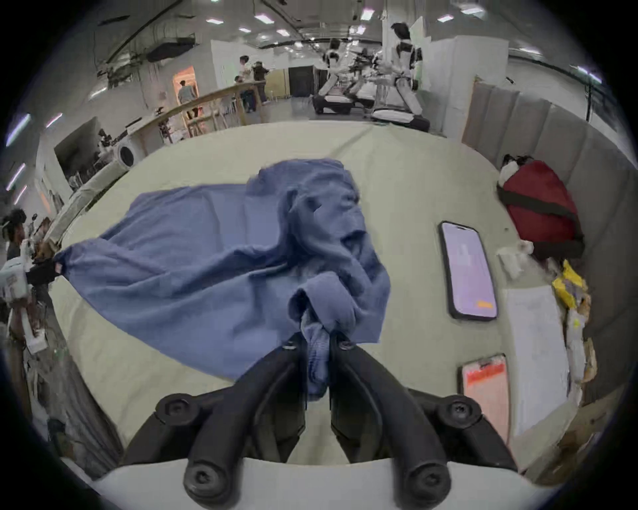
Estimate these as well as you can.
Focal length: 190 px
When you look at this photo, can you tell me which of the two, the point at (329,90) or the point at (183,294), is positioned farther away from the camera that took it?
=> The point at (329,90)
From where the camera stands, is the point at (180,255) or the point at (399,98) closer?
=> The point at (180,255)
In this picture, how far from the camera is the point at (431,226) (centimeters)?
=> 26.3 cm
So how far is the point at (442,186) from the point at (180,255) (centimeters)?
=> 51.4 cm
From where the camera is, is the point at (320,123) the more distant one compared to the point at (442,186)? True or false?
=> True
